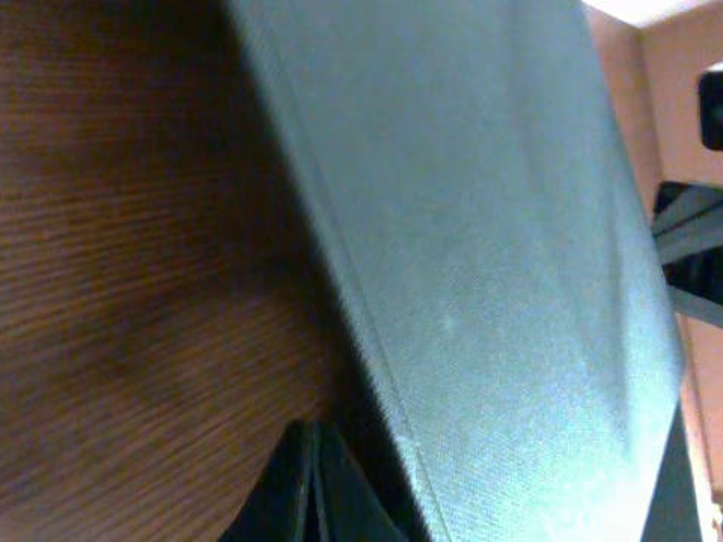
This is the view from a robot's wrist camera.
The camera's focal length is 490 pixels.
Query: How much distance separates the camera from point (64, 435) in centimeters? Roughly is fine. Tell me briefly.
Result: 11 cm, roughly.
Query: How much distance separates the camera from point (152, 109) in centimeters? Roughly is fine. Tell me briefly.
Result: 13 cm, roughly.
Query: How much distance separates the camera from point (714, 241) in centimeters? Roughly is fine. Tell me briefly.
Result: 24 cm, roughly.
